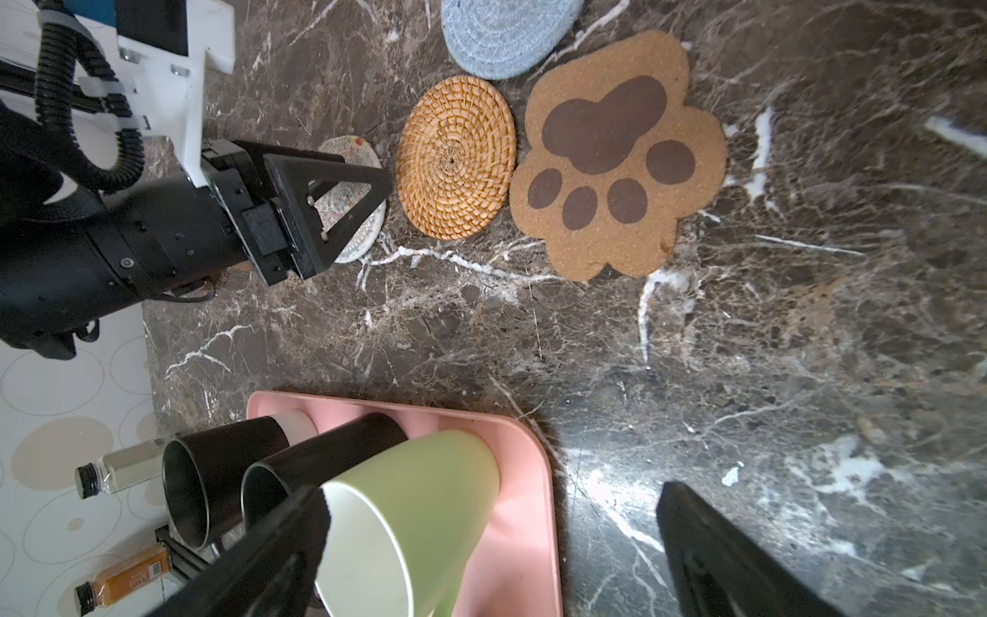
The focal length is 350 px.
(1) Tell me how to nudge the arm so it's aiming right at the paw coaster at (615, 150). Report lengths in centimeters.
Solution: 7.1 right, 7.3 up
(2) How far ahead of your fingertips is the paw coaster, counting only the way the gripper faces (centimeters)? Number only.
Solution: 14.8
